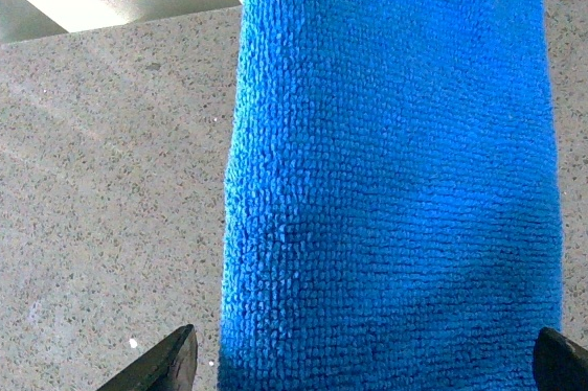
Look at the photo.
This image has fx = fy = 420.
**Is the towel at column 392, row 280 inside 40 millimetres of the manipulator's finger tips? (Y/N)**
Y.

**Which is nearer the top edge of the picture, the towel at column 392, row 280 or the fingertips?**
The towel at column 392, row 280.

